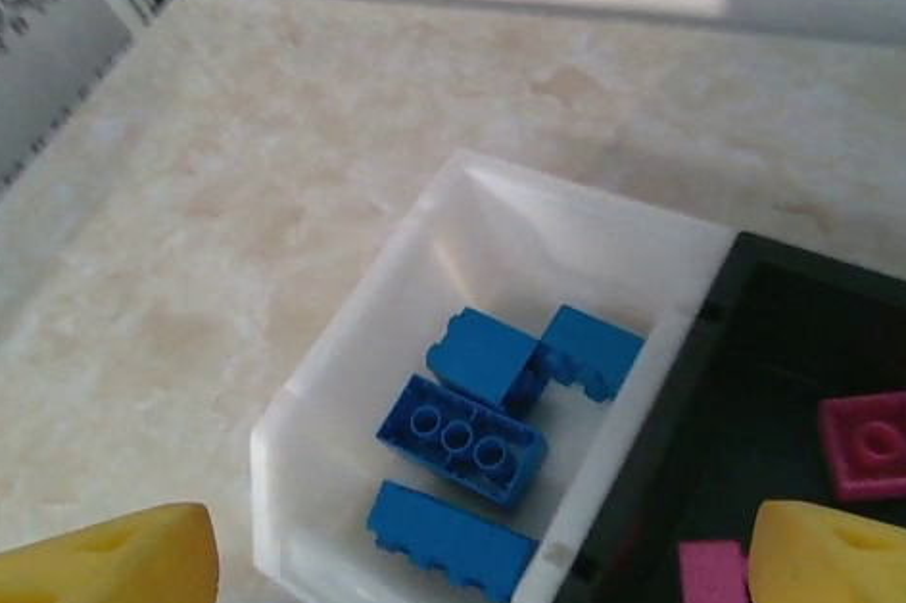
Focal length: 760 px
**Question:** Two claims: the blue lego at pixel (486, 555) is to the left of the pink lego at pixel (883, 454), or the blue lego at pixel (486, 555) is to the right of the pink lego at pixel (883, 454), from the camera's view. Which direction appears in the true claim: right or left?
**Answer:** Left.

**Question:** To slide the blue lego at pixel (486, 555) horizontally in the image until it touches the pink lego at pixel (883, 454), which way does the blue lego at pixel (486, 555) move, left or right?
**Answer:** Right.

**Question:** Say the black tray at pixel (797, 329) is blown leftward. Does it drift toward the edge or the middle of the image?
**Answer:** The middle.

